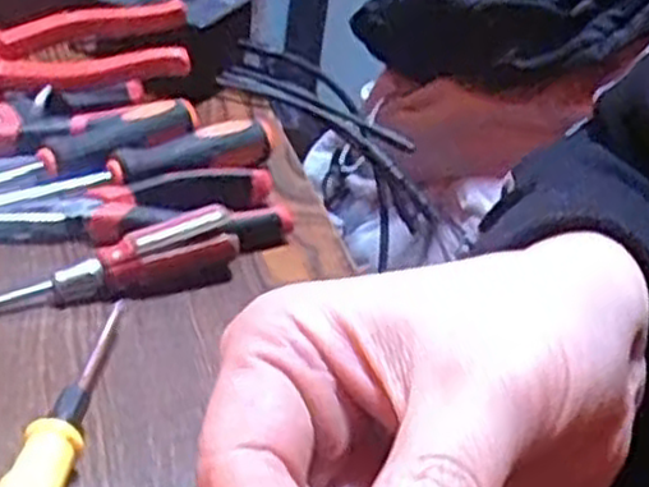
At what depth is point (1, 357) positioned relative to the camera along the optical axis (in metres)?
0.35

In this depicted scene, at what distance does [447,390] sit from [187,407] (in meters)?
0.20

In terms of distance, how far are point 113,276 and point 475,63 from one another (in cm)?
46.2

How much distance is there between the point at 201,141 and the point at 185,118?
0.03 m

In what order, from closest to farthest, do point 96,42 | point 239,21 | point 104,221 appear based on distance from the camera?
point 104,221, point 96,42, point 239,21

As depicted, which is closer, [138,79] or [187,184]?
[187,184]

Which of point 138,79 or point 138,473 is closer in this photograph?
point 138,473

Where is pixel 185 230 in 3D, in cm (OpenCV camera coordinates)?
(-6.2, -0.5, 41.0)

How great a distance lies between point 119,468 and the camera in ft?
1.03

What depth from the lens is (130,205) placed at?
0.43 meters

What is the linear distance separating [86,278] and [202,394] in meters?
0.08

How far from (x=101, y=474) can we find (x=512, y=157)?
595 mm

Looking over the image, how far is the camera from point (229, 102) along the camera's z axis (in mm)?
579

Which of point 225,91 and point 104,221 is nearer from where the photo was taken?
point 104,221

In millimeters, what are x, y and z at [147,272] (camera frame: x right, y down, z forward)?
(-77, 13, 397)

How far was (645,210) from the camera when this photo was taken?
0.31m

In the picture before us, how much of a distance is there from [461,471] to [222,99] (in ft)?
1.52

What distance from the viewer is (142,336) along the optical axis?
38.0cm

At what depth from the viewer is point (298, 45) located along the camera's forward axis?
197.8 centimetres

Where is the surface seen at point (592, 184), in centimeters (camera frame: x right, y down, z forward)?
(8.9, -1.9, 32.3)

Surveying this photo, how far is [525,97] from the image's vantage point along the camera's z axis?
78.6 cm

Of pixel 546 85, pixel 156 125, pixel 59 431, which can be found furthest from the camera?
pixel 546 85

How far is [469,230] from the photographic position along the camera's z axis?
0.83 meters
